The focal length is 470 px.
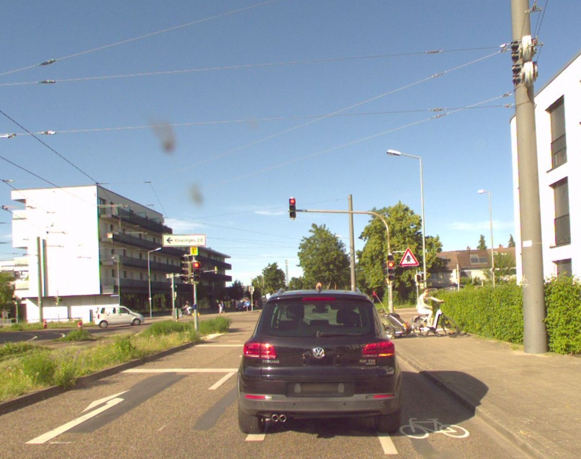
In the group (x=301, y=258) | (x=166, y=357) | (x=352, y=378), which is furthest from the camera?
(x=301, y=258)

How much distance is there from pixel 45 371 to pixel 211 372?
307 cm

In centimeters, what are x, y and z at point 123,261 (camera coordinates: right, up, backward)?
(-2230, -445, -6484)

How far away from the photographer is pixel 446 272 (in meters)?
69.1

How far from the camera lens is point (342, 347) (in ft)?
15.5

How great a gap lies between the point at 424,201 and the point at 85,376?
1875 cm

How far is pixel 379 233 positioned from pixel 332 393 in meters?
47.1

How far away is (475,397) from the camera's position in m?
6.17

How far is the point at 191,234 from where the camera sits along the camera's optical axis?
792 inches

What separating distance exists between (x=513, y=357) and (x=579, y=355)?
1.32 meters

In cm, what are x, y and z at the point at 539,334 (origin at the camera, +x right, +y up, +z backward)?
(569, -234, -1003)

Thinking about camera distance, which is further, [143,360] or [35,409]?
[143,360]

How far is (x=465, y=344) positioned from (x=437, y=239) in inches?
1549

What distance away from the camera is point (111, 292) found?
5808cm

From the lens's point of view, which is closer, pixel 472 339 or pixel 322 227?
pixel 472 339

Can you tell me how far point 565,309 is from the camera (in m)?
9.86

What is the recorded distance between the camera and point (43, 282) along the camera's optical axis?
59.1m

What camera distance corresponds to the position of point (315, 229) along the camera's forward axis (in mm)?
68972

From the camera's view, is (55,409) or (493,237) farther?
(493,237)

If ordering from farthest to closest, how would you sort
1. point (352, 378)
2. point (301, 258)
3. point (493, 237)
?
point (301, 258) → point (493, 237) → point (352, 378)

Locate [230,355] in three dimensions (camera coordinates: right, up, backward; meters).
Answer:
(-1.61, -3.44, -12.60)

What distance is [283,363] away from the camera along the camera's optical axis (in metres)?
4.68

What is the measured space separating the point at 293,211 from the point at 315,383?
15271 mm
